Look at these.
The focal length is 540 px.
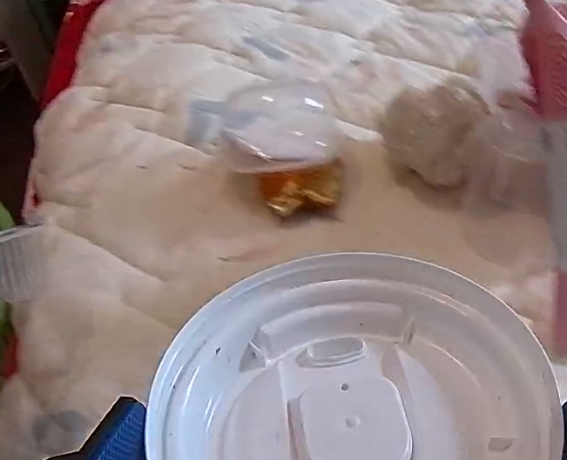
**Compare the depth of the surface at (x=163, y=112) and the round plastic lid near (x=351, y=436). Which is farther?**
The surface at (x=163, y=112)

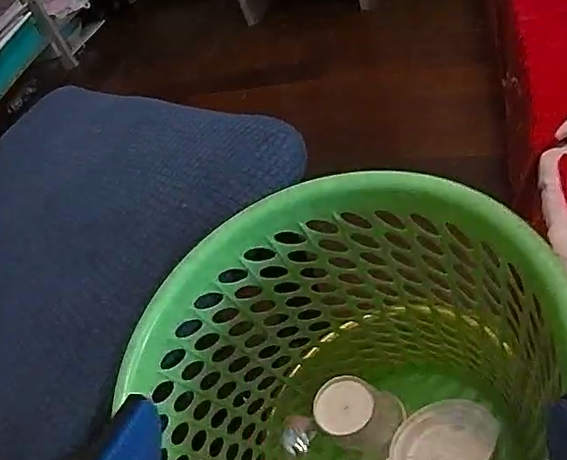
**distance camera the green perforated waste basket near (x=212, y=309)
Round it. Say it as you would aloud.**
Fourteen inches

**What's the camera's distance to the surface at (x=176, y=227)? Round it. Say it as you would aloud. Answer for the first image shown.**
Ten inches

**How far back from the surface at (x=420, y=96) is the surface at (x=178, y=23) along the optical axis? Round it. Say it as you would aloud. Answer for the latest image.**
Twenty-five inches

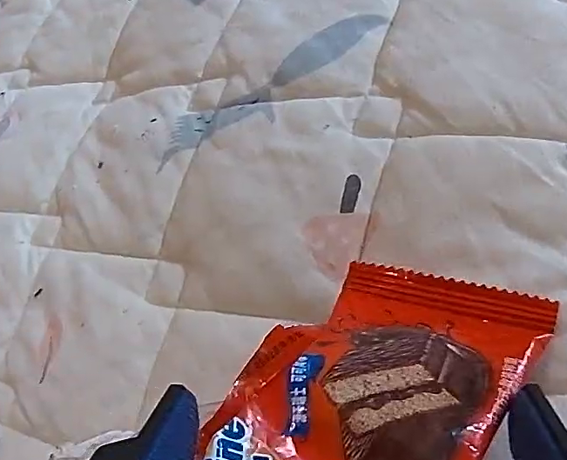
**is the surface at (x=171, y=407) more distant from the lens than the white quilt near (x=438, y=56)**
No

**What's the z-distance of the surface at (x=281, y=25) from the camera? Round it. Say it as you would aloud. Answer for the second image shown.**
Fifty-eight inches

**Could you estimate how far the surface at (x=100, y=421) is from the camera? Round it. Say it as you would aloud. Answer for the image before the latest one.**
Thirteen inches

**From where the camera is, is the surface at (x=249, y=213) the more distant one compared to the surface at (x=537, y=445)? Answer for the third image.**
Yes

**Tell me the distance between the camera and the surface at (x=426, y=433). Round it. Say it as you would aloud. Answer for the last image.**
Four inches

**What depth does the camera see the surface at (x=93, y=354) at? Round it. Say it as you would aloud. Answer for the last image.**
Eight inches

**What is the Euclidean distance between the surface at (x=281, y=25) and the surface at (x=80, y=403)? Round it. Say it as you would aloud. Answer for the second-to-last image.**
Fifty-three inches

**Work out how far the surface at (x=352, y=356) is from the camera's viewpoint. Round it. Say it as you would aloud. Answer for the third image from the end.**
Five inches

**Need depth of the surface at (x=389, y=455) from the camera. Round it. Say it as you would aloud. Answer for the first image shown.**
Four inches

